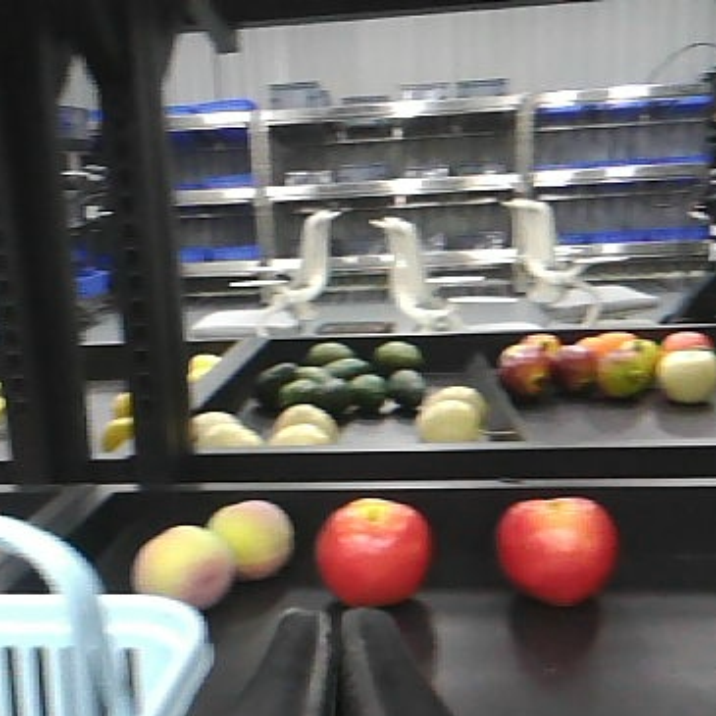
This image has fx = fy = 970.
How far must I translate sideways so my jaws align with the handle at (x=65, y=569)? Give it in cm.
9.4 centimeters left

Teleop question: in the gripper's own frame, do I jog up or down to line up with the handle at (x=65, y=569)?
down

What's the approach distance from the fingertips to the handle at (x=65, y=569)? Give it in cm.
about 21.2 centimeters

